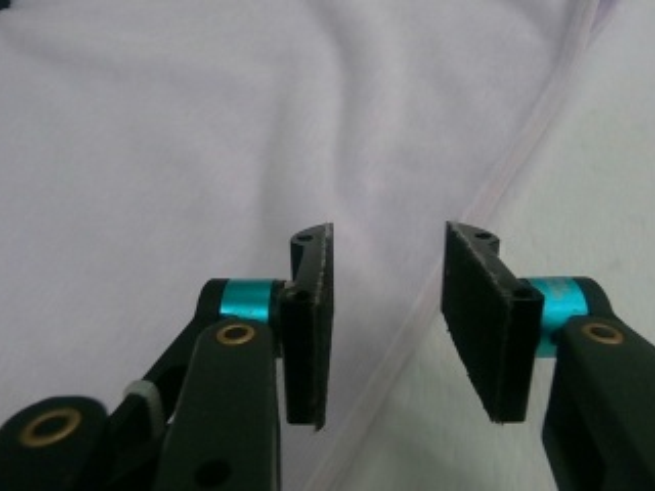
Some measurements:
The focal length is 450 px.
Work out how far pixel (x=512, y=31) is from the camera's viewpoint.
Around 21.5 cm
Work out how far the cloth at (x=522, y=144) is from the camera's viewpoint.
Around 17.0 cm
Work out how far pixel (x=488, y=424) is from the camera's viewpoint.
Around 11.4 cm
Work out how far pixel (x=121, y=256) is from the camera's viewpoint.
Around 16.5 cm
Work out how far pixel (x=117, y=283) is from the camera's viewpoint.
Around 15.8 cm
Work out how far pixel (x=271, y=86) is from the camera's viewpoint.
Around 21.3 cm
